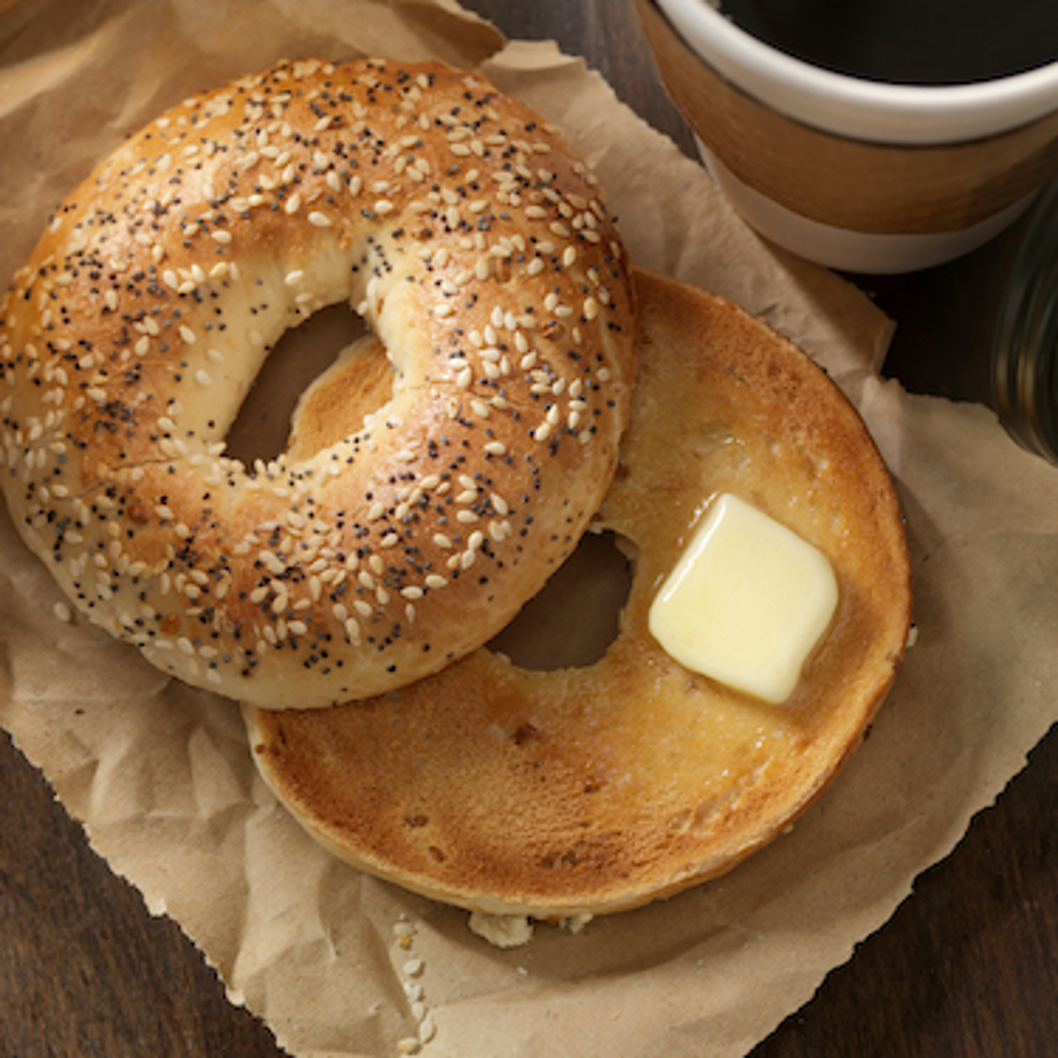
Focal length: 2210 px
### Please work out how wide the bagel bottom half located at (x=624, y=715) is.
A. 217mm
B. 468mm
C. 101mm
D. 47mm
C

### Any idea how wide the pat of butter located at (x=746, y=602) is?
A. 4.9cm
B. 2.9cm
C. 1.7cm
B

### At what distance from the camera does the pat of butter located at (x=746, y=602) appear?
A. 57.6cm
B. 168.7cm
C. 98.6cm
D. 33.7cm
D

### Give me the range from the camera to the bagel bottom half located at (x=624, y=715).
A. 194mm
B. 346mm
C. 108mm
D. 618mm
B

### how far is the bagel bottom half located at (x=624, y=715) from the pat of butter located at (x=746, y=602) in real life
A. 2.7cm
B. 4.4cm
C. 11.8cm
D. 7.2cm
A

